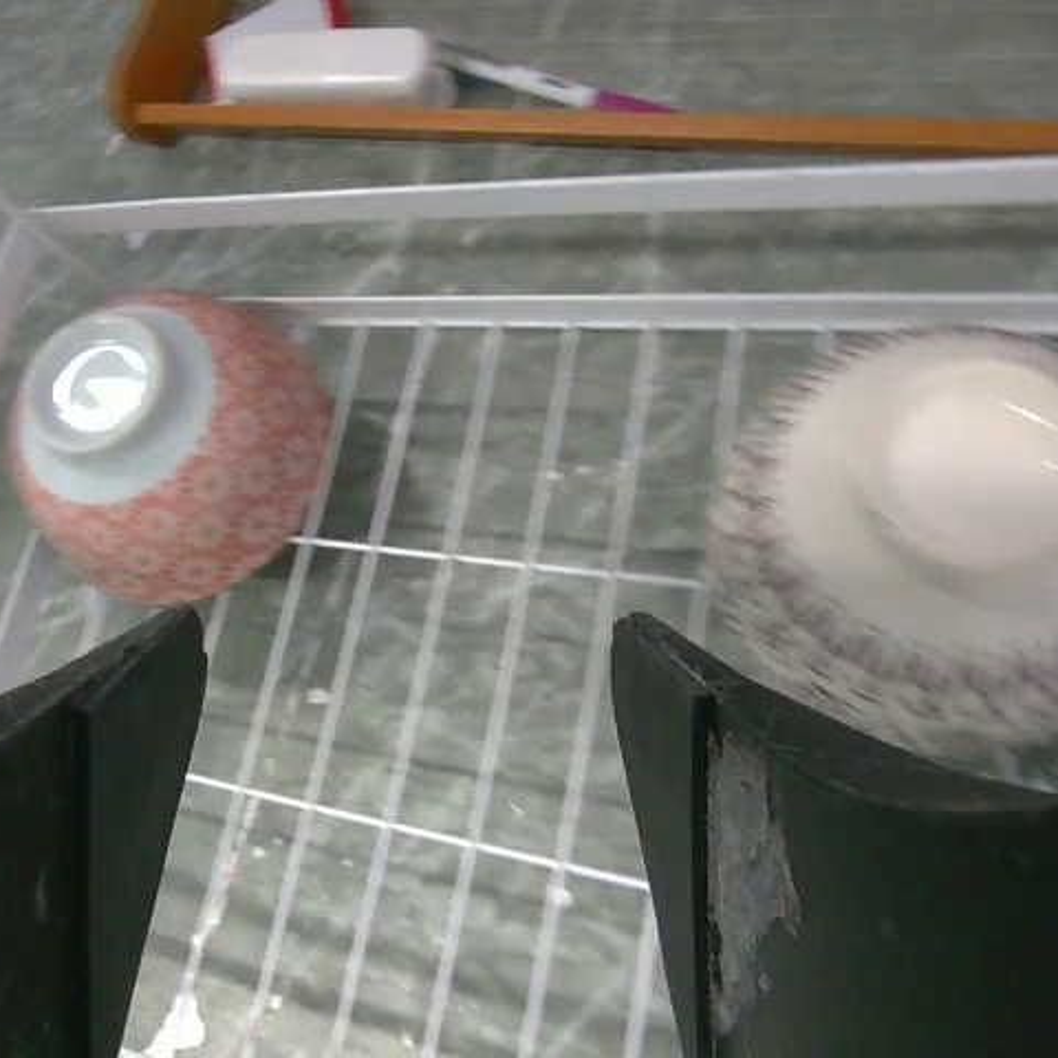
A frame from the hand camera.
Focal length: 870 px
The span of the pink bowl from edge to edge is 9.9 cm.
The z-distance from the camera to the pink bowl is 26.5 cm.
